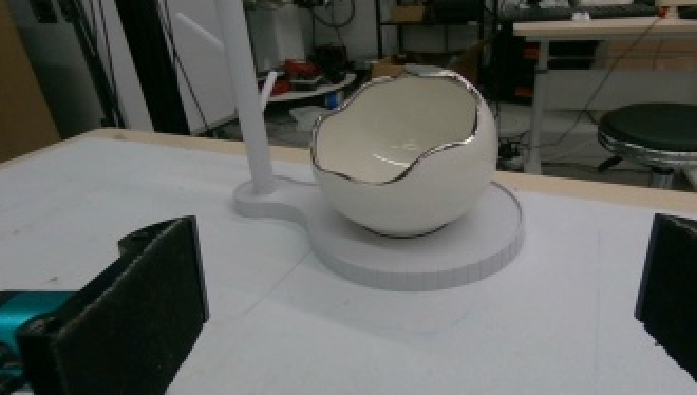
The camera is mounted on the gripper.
Out of the spot at (x=552, y=136) and the spot at (x=237, y=83), which is closer in?
[a] the spot at (x=237, y=83) [b] the spot at (x=552, y=136)
Answer: a
Give the depth of the spot at (x=455, y=246) relative to the camera.
[a] 31.9 cm [b] 65.4 cm [c] 15.5 cm
Answer: a
Who is nearer to the camera, the spot at (x=520, y=315) or the spot at (x=436, y=117)?
[a] the spot at (x=520, y=315) [b] the spot at (x=436, y=117)
Answer: a
What depth would a depth sensor at the camera report for the spot at (x=296, y=277)?
[a] 60.9 cm [b] 32.5 cm [c] 9.3 cm [d] 17.4 cm
Answer: b
What's the camera's distance to the spot at (x=600, y=298)?
[a] 39.5 cm [b] 27.5 cm
Answer: b
how far the spot at (x=455, y=246) from the spot at (x=520, y=315)
[a] 6.8 cm [b] 11.7 cm
Answer: a
